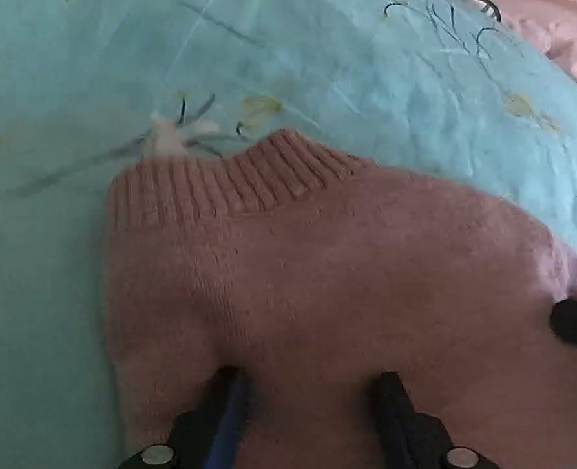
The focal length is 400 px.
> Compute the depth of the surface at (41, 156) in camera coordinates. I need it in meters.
0.144 m.
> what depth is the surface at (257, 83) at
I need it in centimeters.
19.7 cm.
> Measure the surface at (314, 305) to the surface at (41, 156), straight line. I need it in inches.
5.1 in.
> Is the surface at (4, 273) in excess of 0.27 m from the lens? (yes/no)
No.
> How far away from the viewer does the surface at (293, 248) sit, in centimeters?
13.3 cm.
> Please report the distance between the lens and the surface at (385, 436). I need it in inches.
3.7 in.
